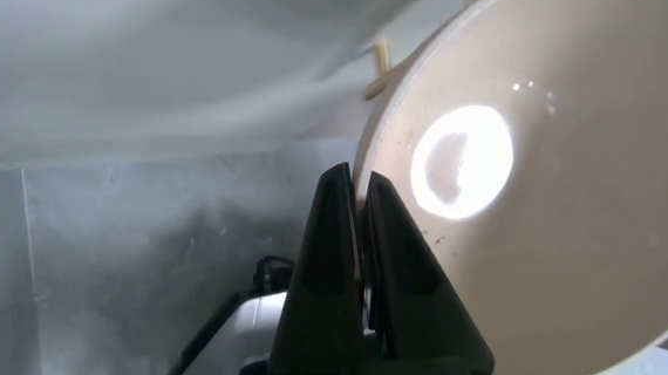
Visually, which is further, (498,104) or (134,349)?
(134,349)

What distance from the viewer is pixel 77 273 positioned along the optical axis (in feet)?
2.205

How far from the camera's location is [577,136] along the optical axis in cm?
18.3

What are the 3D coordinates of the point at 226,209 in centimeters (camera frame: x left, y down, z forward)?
(22.0, 4.5, 77.7)

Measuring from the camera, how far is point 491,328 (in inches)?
6.97

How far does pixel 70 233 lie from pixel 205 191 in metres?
0.245

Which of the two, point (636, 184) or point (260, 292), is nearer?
point (636, 184)

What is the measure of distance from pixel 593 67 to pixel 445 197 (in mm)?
83

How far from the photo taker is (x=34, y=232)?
0.649 m

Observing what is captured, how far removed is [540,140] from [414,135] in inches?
2.69

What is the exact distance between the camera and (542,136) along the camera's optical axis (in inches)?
7.34

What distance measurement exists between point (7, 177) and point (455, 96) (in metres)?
0.713

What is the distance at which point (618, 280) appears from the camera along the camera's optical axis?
0.172m

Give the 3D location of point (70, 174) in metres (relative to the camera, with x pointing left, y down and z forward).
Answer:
(0.472, -0.024, 0.671)

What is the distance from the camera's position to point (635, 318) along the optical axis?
0.160 meters

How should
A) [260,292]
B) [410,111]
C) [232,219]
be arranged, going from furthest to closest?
[232,219] → [260,292] → [410,111]

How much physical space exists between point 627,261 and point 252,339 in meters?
0.498

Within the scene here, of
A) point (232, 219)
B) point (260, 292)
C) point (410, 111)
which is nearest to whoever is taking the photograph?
point (410, 111)

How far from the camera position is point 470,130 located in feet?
0.595

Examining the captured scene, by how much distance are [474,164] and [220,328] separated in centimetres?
48.2

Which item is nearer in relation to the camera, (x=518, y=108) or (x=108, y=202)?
(x=518, y=108)

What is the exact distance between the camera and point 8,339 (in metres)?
0.568

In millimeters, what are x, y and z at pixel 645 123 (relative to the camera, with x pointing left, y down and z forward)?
(-135, -28, 167)
